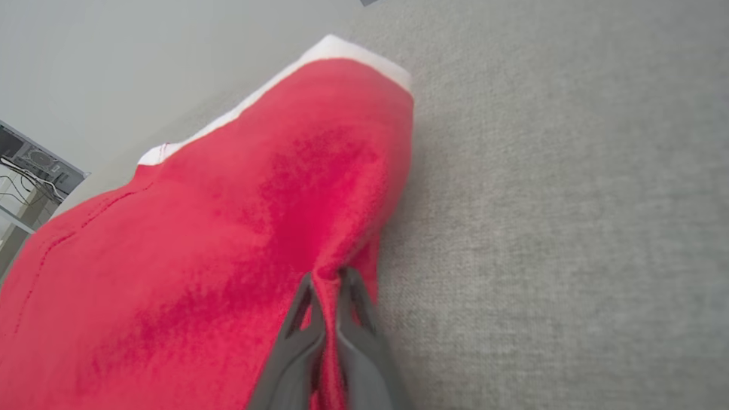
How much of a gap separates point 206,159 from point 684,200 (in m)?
0.13

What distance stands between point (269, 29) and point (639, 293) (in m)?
0.64

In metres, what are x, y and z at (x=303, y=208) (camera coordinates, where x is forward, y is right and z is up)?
(0.104, -0.017, -0.001)

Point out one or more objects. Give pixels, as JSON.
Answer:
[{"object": "garment", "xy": [184, 286]}]

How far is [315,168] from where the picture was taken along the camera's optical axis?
0.338ft

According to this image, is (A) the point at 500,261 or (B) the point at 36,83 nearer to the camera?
(A) the point at 500,261

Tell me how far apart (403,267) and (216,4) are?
622 millimetres

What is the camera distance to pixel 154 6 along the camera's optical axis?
591 mm

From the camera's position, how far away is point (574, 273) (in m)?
0.09

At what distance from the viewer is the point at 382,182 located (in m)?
0.10

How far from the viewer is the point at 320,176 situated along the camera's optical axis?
103 mm

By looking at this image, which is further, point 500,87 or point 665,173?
point 500,87

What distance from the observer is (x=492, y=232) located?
0.10 m

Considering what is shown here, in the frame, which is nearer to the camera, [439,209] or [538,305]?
[538,305]

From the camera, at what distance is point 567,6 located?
0.15 metres

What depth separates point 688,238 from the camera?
8.2cm

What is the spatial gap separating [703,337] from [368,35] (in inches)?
8.30

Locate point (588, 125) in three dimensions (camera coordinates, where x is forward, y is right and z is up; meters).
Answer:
(0.111, 0.062, 0.022)
